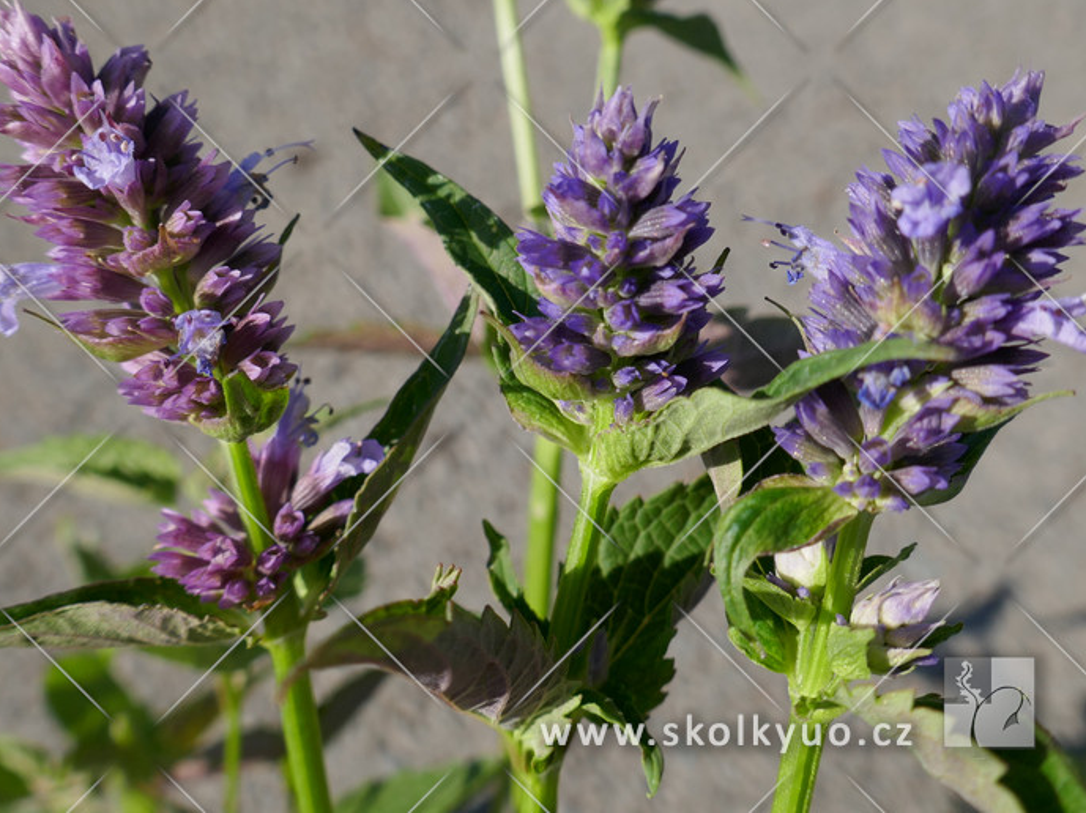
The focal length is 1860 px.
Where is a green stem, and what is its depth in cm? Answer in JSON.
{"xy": [580, 558], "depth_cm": 24.1}
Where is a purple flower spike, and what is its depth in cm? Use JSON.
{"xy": [937, 290], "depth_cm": 21.3}
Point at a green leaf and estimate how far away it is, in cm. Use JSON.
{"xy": [738, 410], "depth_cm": 21.0}
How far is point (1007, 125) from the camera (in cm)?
21.8
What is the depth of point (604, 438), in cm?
23.3
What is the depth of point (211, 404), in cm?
23.6
